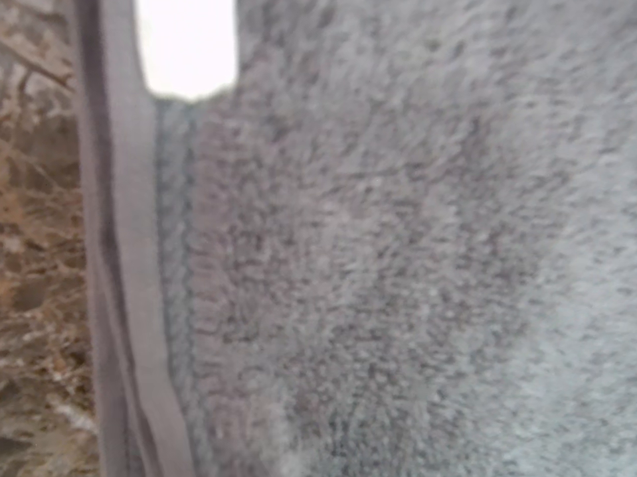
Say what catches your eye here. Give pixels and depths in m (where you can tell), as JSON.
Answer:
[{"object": "grey towel", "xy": [518, 233], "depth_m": 0.090}, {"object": "white label", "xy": [182, 4]}]

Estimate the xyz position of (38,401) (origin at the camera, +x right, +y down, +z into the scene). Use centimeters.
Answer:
(-5.9, 3.2, 8.3)

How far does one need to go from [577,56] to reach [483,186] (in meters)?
0.02

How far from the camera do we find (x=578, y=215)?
0.09 meters

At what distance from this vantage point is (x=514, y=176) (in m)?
0.09

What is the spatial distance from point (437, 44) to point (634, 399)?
3.71 inches

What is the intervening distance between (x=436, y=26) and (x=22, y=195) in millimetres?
73

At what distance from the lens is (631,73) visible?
0.295 feet

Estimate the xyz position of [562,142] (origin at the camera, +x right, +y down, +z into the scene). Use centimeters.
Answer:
(4.1, -1.5, 8.8)

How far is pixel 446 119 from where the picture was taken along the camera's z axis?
78 millimetres

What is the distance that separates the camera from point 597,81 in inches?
3.44

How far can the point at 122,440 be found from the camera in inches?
3.57

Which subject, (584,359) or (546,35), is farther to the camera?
(584,359)

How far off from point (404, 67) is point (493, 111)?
18 mm

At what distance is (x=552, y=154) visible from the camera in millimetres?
88

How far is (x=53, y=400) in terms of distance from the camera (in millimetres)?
84
